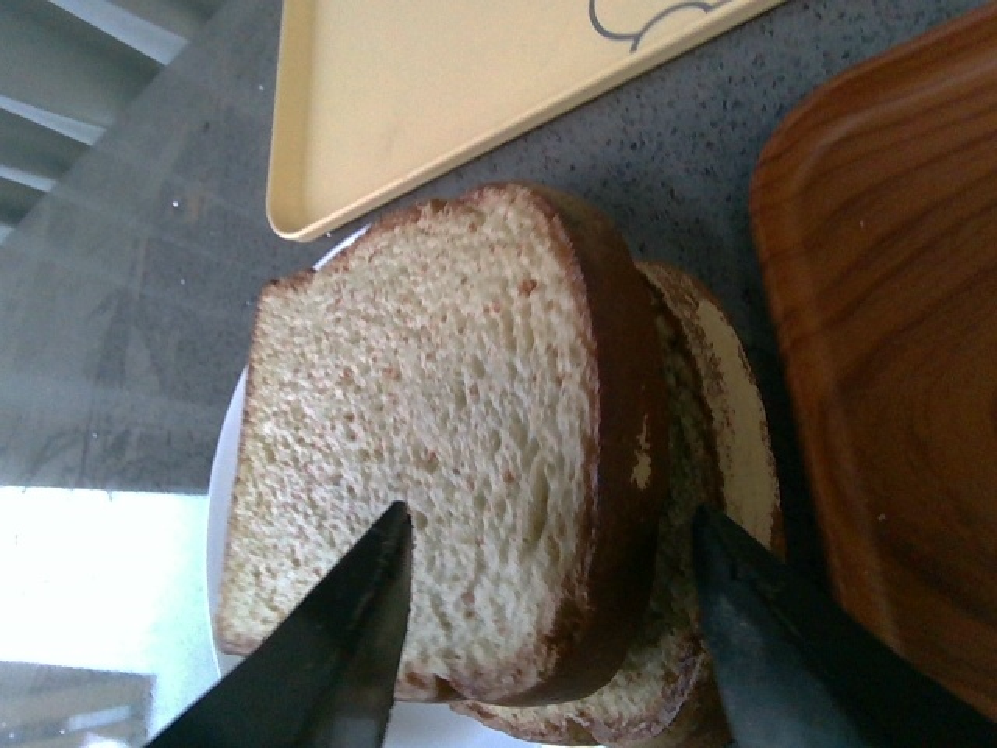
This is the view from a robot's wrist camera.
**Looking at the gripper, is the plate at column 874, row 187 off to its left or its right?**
Pretty sure it's right.

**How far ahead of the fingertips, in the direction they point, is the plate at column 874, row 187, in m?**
That'd be 0.076 m.

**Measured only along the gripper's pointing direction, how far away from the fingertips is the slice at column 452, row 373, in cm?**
About 3.2 cm along the axis.

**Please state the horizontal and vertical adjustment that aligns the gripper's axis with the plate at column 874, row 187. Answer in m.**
The gripper should go 0.082 m to the right and 0.036 m up.

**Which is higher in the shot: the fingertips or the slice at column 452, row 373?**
The slice at column 452, row 373 is higher in the shot.

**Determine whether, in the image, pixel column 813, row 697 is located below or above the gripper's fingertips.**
In the image, pixel column 813, row 697 is below the gripper's fingertips.

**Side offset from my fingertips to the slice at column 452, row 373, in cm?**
That's 1.7 cm to the left.

